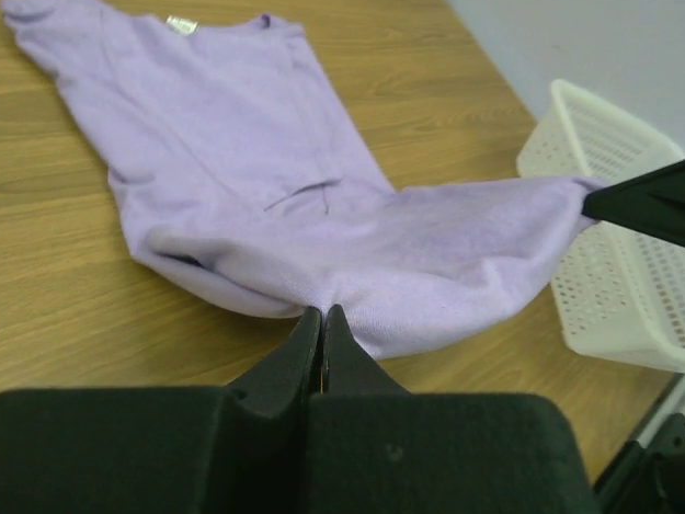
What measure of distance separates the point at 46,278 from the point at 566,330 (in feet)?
1.506

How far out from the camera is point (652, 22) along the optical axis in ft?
1.866

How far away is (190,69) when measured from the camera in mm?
372

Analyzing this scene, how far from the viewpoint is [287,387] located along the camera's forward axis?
0.257 feet

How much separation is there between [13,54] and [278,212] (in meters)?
0.232

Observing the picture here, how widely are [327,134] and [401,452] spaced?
41.3 cm

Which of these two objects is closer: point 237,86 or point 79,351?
point 79,351

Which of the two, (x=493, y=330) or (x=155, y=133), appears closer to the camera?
(x=155, y=133)

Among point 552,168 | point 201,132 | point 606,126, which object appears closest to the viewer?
point 201,132

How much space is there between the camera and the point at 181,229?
292mm

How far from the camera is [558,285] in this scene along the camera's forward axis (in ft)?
1.523

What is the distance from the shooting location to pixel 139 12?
0.405 m

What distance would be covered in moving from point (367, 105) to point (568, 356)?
1.150 ft

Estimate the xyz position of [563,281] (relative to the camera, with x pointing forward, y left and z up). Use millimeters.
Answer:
(456, -237, -26)

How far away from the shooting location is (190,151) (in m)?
0.337

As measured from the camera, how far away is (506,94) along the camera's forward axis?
672 mm

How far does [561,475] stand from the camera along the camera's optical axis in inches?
1.14

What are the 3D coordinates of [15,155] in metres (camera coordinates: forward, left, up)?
(0.290, 0.223, 0.069)

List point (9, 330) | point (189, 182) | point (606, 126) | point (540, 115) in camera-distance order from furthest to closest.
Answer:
point (540, 115) → point (606, 126) → point (189, 182) → point (9, 330)

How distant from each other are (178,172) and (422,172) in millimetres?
267

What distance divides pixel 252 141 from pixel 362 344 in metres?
0.269

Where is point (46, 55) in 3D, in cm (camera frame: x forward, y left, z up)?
(32.2, 22.3, 15.2)

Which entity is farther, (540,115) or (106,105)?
(540,115)
